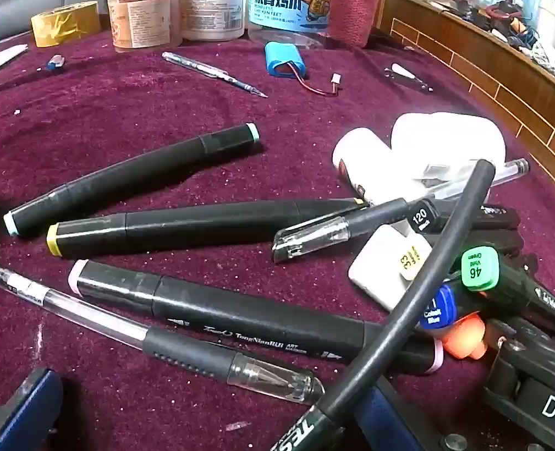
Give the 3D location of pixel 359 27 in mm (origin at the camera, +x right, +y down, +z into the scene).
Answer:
(122, -265, 392)

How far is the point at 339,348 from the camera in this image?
11.1 centimetres

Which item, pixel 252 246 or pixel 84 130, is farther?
pixel 84 130

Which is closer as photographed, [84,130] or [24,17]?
[84,130]

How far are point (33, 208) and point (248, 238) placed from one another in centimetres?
10.3

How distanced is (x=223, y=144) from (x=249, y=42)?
0.250 meters

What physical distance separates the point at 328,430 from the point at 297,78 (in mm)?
287

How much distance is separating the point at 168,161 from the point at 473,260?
14.4 cm

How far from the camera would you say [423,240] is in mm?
113

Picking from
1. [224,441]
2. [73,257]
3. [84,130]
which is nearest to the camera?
[224,441]

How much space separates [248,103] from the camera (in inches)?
9.69

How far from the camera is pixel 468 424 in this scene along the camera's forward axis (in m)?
0.107

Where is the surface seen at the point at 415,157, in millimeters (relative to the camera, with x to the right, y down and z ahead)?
(62, -31, 141)

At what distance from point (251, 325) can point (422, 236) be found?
0.068 meters

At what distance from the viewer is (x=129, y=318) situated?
0.111 m

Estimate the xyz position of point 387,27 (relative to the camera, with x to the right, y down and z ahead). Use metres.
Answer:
(0.487, -0.810, 1.168)

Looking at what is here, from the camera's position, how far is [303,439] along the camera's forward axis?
77 millimetres

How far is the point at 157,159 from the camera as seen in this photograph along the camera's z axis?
0.164 meters

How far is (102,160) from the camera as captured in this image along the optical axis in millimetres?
178

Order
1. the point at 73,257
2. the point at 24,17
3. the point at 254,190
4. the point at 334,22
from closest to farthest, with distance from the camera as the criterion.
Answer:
the point at 73,257
the point at 254,190
the point at 334,22
the point at 24,17

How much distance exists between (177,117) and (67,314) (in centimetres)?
15.7

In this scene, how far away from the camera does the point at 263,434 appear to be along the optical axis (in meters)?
0.095
